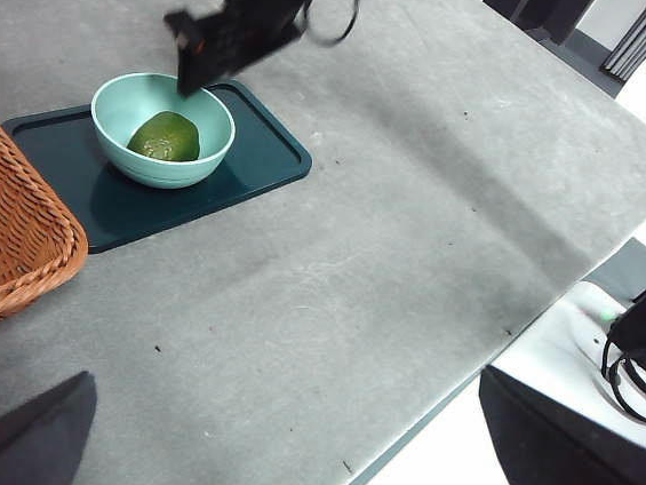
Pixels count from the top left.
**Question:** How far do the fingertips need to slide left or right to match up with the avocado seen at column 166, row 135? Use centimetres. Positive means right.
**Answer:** -11.0

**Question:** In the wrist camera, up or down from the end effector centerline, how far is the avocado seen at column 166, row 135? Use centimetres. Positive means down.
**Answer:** -1.2

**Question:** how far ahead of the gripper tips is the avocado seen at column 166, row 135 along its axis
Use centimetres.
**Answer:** 36.2

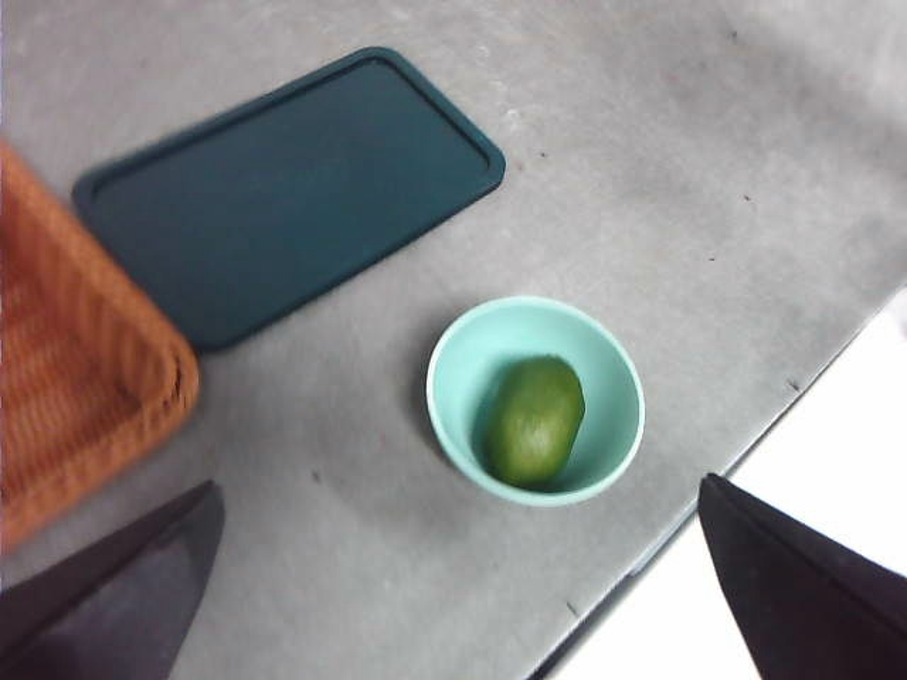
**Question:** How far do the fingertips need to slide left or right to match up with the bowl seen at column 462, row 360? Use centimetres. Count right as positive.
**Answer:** -0.2

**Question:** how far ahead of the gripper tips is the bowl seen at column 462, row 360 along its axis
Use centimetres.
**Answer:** 25.2

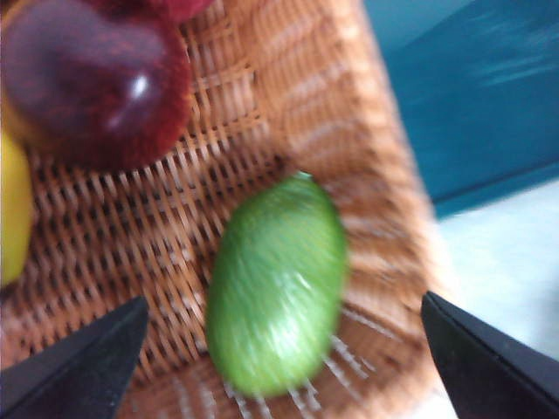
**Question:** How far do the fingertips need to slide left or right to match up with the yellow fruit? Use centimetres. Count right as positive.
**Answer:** -9.8

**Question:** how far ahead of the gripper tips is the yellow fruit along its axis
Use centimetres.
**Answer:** 2.7

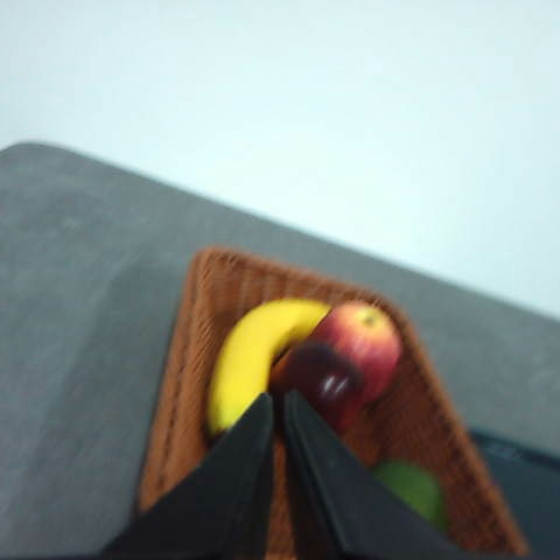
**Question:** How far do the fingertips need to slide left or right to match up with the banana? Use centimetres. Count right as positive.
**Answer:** -1.9

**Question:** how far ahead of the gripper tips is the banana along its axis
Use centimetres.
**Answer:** 21.5

